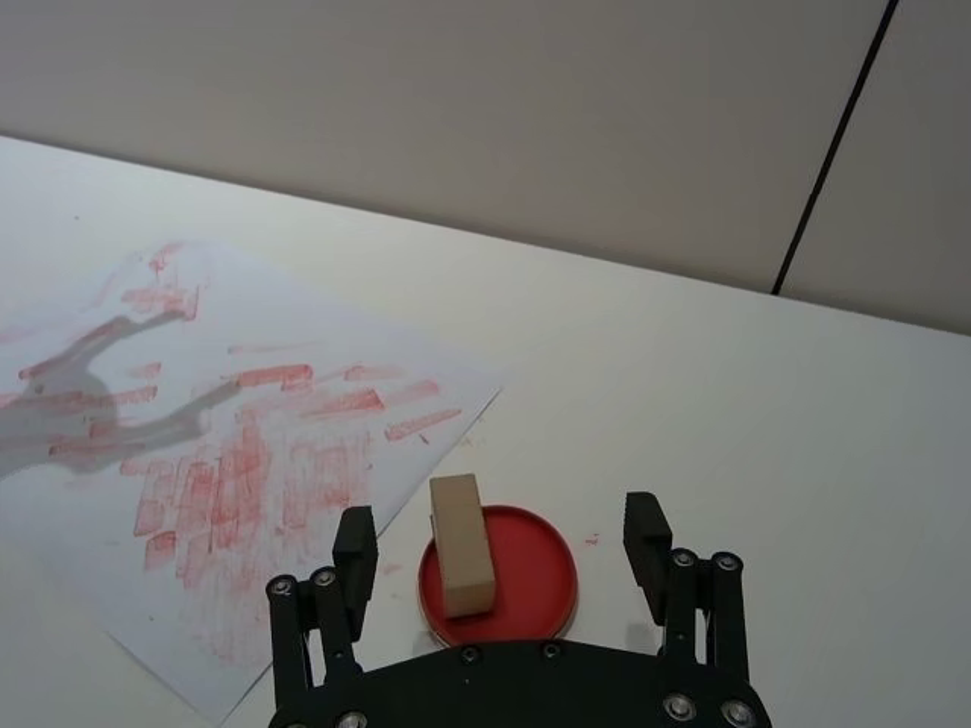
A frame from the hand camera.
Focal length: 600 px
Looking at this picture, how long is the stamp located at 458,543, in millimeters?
50 millimeters

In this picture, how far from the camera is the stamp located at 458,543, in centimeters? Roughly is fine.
21 centimeters

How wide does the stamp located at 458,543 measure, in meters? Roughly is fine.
0.02 meters

